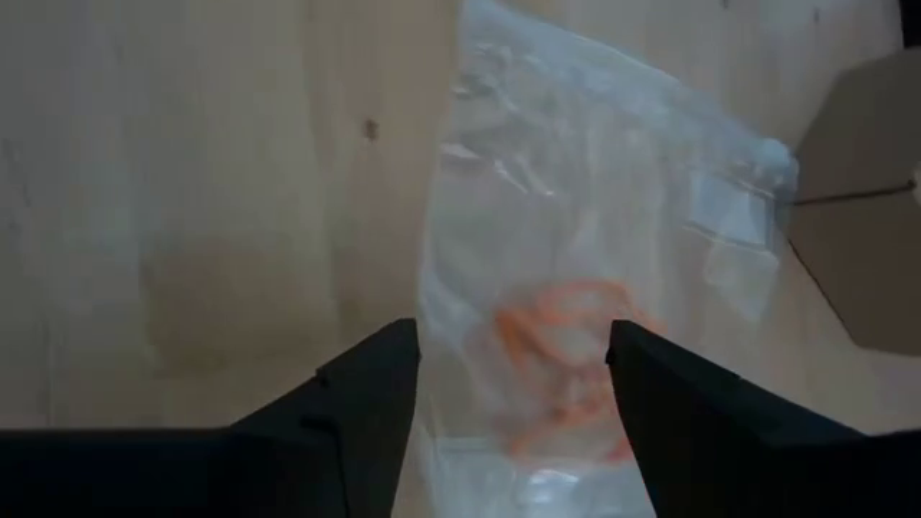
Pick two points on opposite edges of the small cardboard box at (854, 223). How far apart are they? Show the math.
Real size ≈ 13.8 cm
Edges: (854, 69), (854, 341)
Size in the image = 341 - 69 = 272 px
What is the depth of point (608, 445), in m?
0.168
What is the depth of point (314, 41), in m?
0.129
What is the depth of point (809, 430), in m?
0.058
